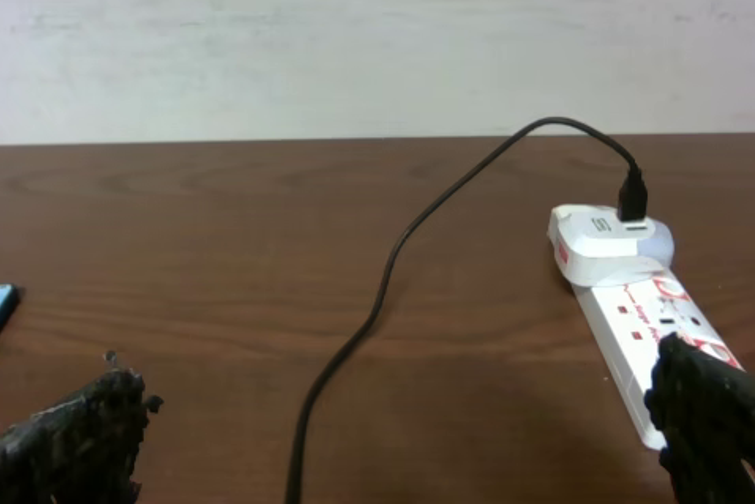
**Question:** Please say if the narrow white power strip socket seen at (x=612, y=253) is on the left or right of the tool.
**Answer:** right

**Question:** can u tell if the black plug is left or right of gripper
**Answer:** right

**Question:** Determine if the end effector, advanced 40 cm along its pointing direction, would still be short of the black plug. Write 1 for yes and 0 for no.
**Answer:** 0

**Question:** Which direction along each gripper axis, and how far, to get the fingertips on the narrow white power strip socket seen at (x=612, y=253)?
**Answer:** right 14.6 cm, down 8.3 cm, forward 21.2 cm

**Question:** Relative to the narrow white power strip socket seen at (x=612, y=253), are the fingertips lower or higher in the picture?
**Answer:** lower

